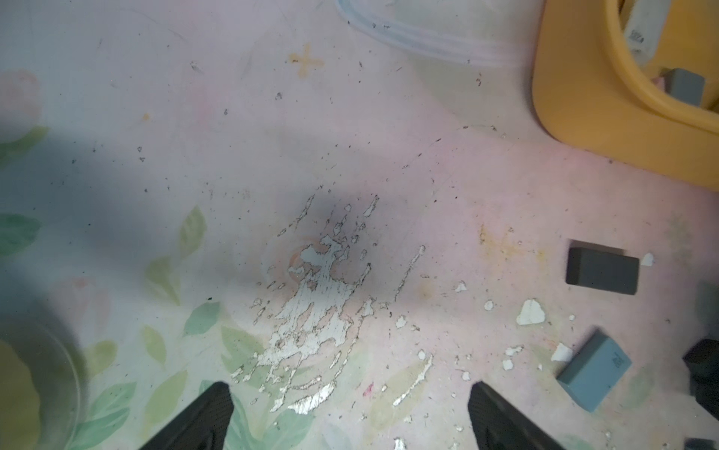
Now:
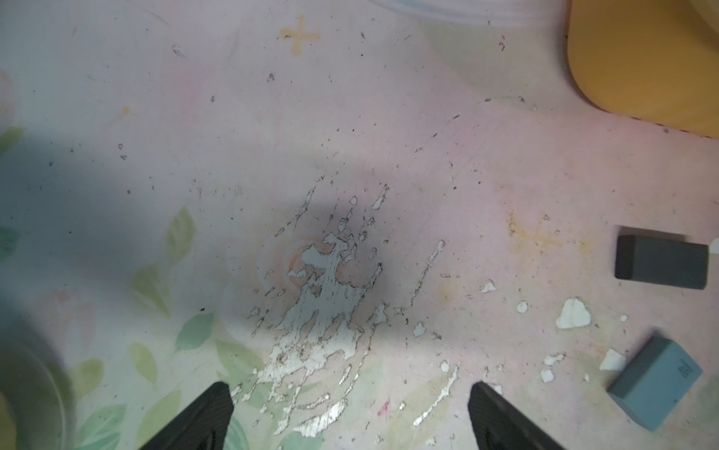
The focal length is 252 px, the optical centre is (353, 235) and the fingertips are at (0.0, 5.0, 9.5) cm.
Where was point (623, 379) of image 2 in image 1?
[569, 369]
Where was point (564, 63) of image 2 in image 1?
[530, 100]
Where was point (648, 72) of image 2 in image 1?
[590, 116]
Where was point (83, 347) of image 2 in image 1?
[98, 329]
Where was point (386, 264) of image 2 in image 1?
[374, 264]
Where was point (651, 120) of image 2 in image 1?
[599, 153]
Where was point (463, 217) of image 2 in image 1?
[441, 226]
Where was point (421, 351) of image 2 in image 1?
[402, 341]
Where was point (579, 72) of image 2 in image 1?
[541, 109]
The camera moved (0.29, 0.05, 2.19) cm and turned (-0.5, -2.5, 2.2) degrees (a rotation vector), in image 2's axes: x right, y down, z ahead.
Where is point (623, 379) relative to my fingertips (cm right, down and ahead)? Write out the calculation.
In image 1: (569, 369)
Lens distortion: small
With the camera's turn undone = (569, 369) rotated by (0.5, 2.5, -2.2) degrees = (593, 363)
Shift in x = 593 - 623 = -30 px
Pixels from centre = 593 - 353 = 240 px
Depth = (focal length * move right - pixels from centre * move ahead) / shift = (252 * 0.29 - 240 * 2.19) / (-30) = (73.08 - 525.6) / (-30) = -452.52 / (-30) = 15.1 cm
Right of the camera: about 16.3 cm
Down from the camera: about 8.1 cm
From the fingertips = (right, down, depth) - fingertips = (16.3, 8.1, 15.1) - (0.0, 5.0, 9.5) = (16.3, 3.1, 5.6) cm
Would the fingertips close on that exact spot? no
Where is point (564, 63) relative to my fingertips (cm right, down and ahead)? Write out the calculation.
In image 1: (530, 100)
Lens distortion: small
With the camera's turn undone = (530, 100) rotated by (0.5, 2.5, -2.2) degrees = (542, 86)
Shift in y = 86 - 63 = 23 px
Pixels from centre = 86 - 235 = -149 px
Depth = (focal length * move down - pixels from centre * move ahead) / shift = (252 * 0.05 - (-149) * 2.19) / 23 = (12.6 - (-326.31)) / 23 = 338.91 / 23 = 14.7 cm
Right of the camera: about 12.4 cm
Down from the camera: about -9.4 cm
From the fingertips = (right, down, depth) - fingertips = (12.4, -9.4, 14.7) - (0.0, 5.0, 9.5) = (12.4, -14.4, 5.2) cm
Would the fingertips close on that exact spot? no
